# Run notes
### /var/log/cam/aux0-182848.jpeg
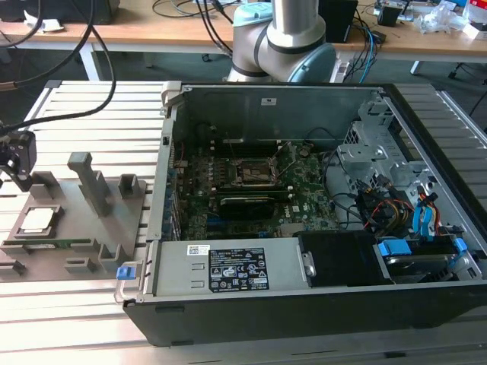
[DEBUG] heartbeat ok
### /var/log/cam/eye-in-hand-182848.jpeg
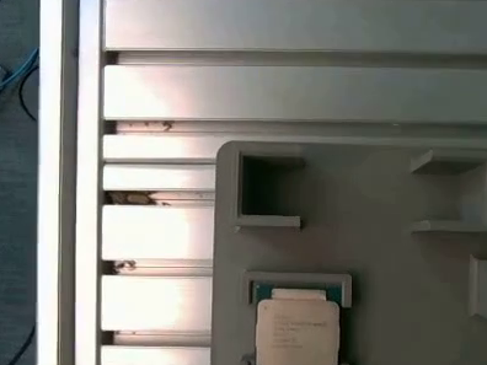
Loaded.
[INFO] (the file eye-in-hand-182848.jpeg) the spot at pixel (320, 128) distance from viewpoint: 27.6 cm
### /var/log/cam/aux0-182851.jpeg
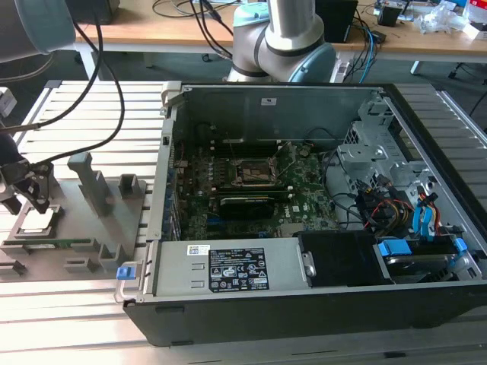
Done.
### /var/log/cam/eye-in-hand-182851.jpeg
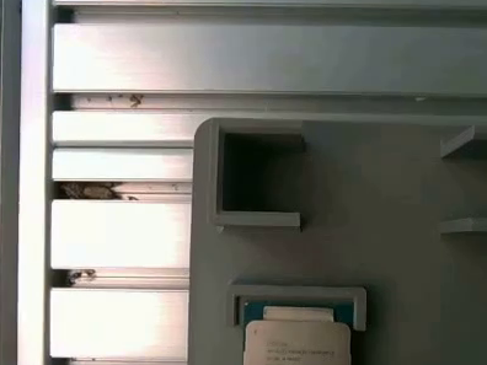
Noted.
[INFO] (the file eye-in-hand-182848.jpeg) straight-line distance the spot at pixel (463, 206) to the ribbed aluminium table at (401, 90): 7.4 cm
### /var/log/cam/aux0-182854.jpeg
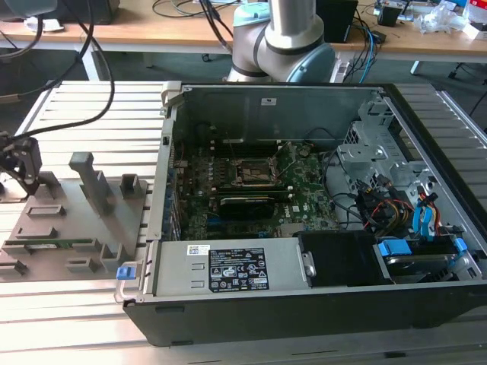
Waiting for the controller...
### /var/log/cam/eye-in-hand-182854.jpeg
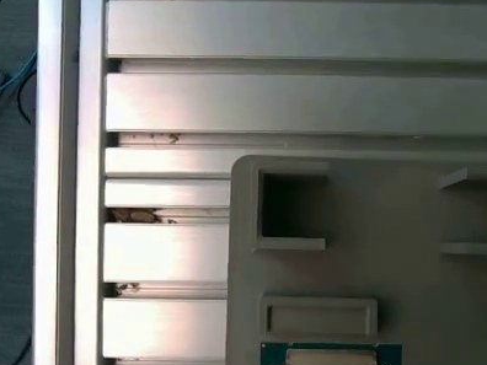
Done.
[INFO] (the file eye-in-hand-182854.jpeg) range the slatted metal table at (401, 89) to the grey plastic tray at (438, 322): 12.3 cm
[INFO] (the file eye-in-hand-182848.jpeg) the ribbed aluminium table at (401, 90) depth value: 27.2 cm
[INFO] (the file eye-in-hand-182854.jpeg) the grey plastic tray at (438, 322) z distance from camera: 23.2 cm
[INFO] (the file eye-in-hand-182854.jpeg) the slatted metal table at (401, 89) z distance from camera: 25.4 cm
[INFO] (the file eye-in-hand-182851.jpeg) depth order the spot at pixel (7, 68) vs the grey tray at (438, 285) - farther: the spot at pixel (7, 68)
